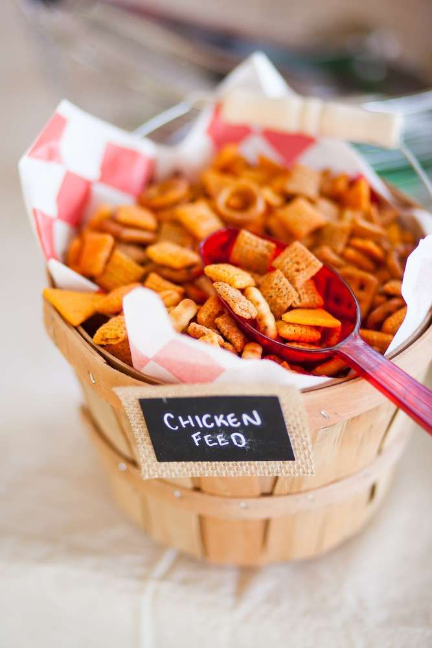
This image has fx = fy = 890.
Measured from the camera, the surface at 46,546 is 22 inches away.
The scene depth at the orange snack piece at 73,304 is 18 inches.
Looking through the camera, the cereal ring is about 21 inches away.
The distance from the camera to the surface at 370,302 comes out to 19 inches.
A straight line from the surface at 72,200 to the cereal ring at 240,203 would be 4 inches long.
The 3D distance between the surface at 46,546 and the orange snack piece at 73,304 comes to 7 inches.
The distance from the camera to the surface at 72,200 is 21 inches.
